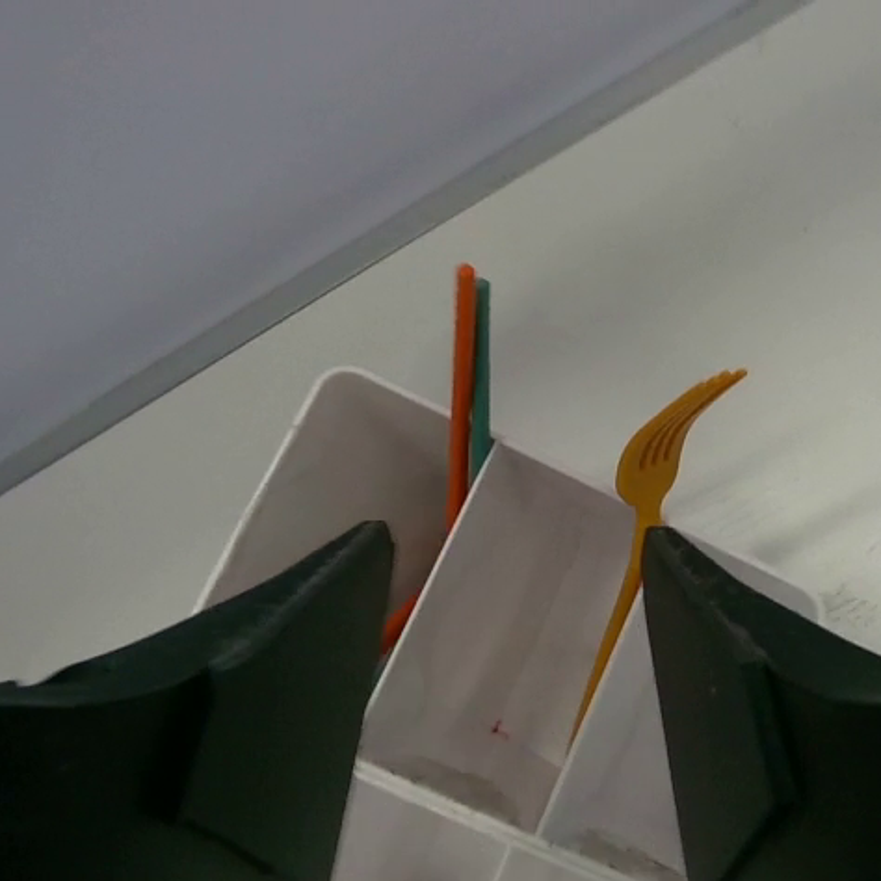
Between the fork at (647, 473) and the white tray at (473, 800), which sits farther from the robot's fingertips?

the white tray

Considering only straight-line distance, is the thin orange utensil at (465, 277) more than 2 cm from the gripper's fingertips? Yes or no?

yes

